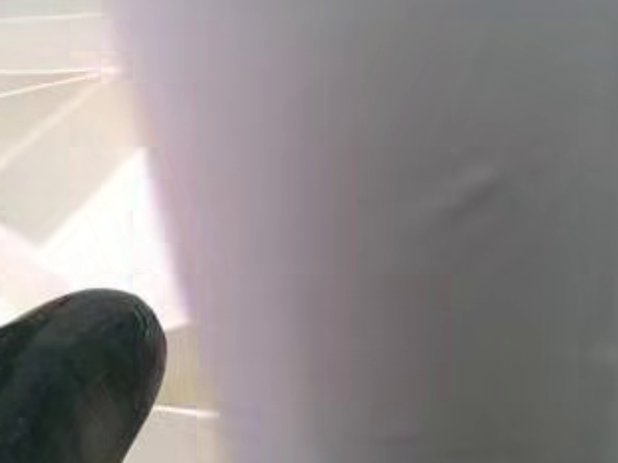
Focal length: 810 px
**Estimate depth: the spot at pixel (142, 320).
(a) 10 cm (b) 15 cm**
a

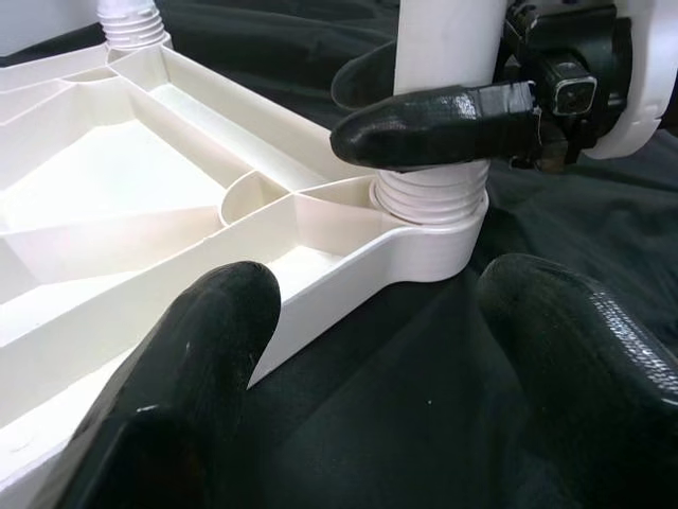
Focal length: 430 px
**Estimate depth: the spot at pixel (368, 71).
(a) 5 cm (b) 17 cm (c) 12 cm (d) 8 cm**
b

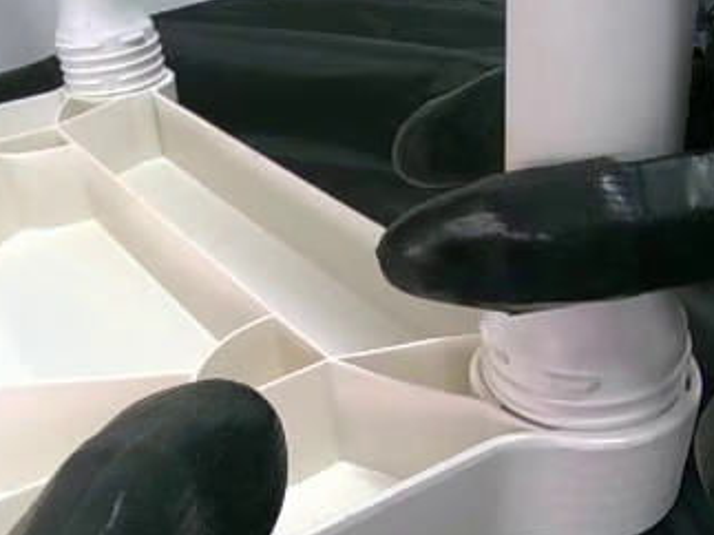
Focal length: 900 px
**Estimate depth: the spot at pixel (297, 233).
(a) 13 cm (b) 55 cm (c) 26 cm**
c

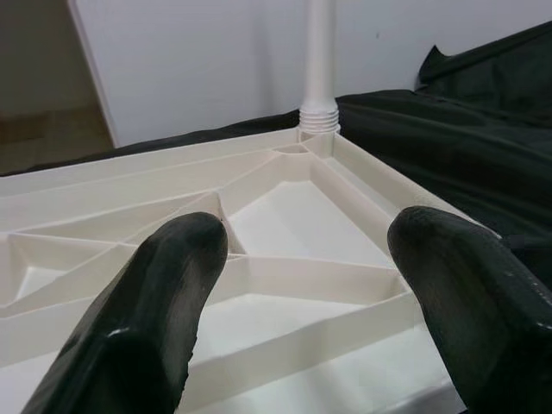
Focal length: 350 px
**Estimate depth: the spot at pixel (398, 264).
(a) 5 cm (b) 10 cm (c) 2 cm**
b

